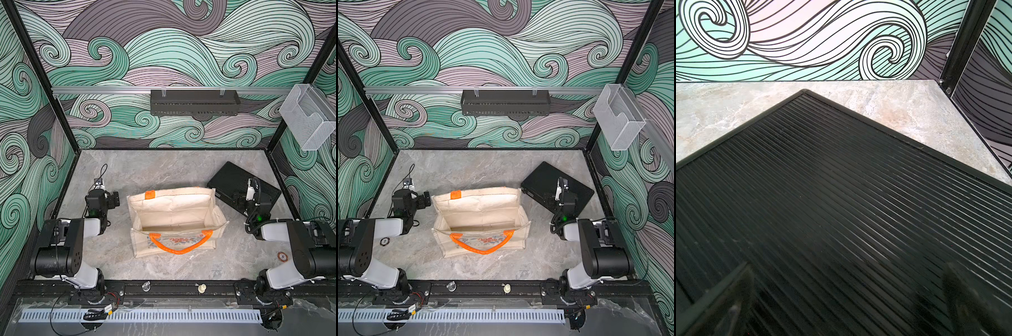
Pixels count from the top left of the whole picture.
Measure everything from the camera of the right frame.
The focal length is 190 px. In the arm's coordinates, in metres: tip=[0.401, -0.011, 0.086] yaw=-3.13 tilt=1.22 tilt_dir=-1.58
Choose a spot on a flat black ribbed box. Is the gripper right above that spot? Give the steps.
Flat black ribbed box: at (847, 189)
Going straight down, the gripper lands at: (842, 287)
Error right in the picture ≈ 0.004 m
Error up in the picture ≈ 0.067 m
Picture right, in the arm's axes = (cos(yaw), sin(yaw)) = (cos(-3.13), sin(-3.13)) = (-1.000, -0.012)
Picture up, in the arm's axes = (-sin(yaw), cos(yaw)) = (0.012, -1.000)
Move = error right * picture right + error up * picture up = 0.004 * (-1.000, -0.012) + 0.067 * (0.012, -1.000) = (-0.003, -0.067) m
Target = tip + move = (0.401, -0.011) + (-0.003, -0.067) = (0.398, -0.078) m
Distance to move = sqrt((-0.003)^2 + (-0.067)^2) = 0.067 m
Lined up (within 0.02 m)? 0.067 >= 0.02, so no
